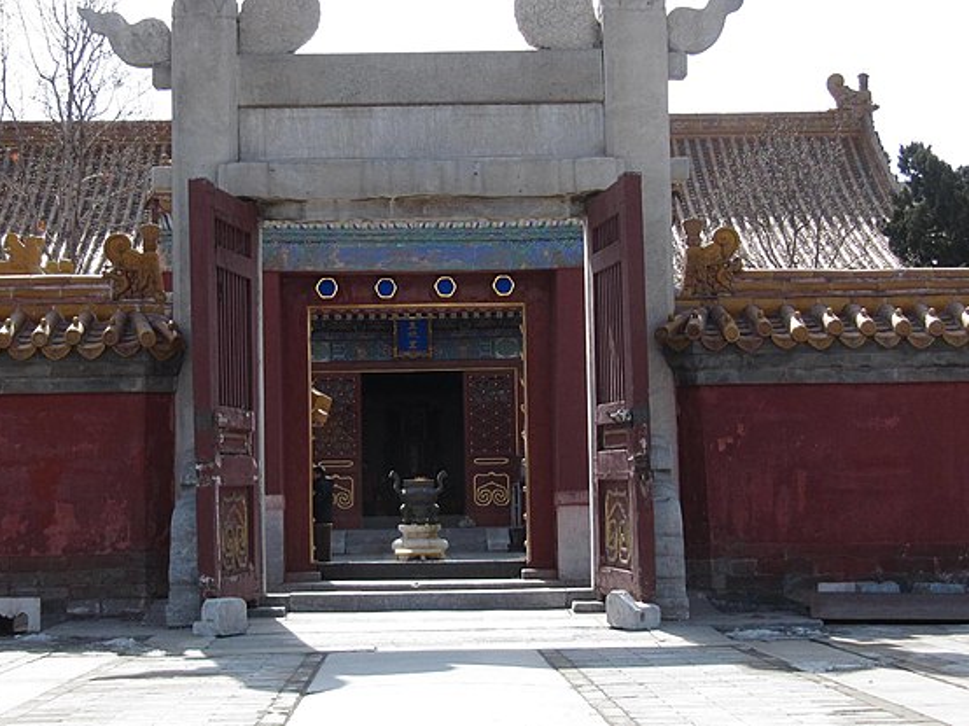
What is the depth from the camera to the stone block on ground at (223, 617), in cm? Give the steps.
Edges: (192, 625), (248, 625)
Real size parallel to the image plane ≈ 30.1 cm
Size in pixels = 248 - 192 = 56 px
Focal length ≈ 1770 px
Depth = focal length * real size / size in pixels = 1770 * 30.1 / 56 = 951.4 cm
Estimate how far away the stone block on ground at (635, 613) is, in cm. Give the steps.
Edges: (604, 611), (660, 611)
Real size parallel to the image plane ≈ 30.1 cm
Size in pixels = 660 - 604 = 56 px
Depth = focal length * real size / size in pixels = 1770 * 30.1 / 56 = 951.4 cm
